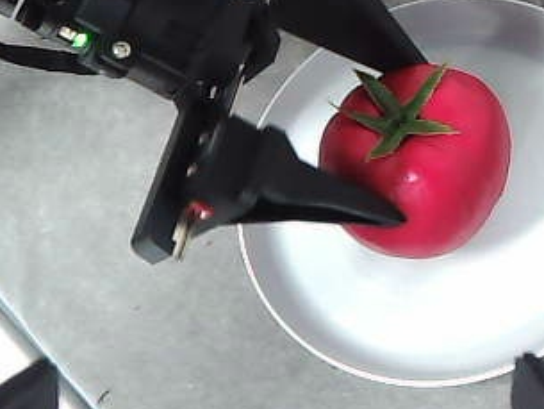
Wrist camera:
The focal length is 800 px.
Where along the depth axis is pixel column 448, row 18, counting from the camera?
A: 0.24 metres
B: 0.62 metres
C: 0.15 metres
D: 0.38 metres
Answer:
D
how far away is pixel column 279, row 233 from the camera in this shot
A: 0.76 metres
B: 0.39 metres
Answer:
B
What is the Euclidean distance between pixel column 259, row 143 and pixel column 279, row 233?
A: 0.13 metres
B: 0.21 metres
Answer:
A
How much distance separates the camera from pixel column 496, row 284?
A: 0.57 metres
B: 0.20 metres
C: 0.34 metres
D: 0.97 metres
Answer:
C
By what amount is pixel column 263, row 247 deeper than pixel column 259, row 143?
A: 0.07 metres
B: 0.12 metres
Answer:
B
